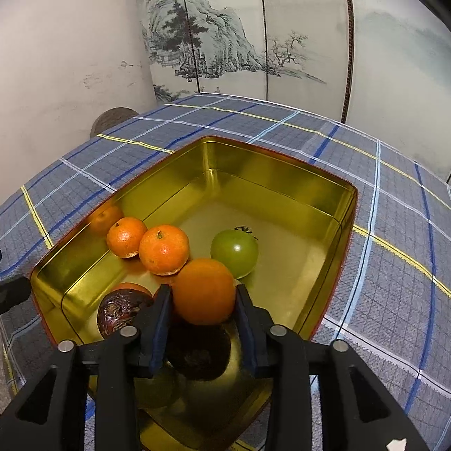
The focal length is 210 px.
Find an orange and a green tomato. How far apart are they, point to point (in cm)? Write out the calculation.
Orange: pixel (204, 290), depth ≈ 9.6 cm
Green tomato: pixel (235, 252), depth ≈ 14.2 cm
Gap across the image ≈ 2.6 cm
Depth gap = 14.2 − 9.6 = 4.6 cm
Distance = √(gap across the image² + depth gap²) = √(2.6² + 4.6²) = 5.3 cm
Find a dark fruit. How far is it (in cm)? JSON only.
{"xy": [198, 350], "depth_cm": 10.8}
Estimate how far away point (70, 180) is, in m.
0.307
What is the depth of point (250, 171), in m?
0.226
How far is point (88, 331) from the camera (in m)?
0.143
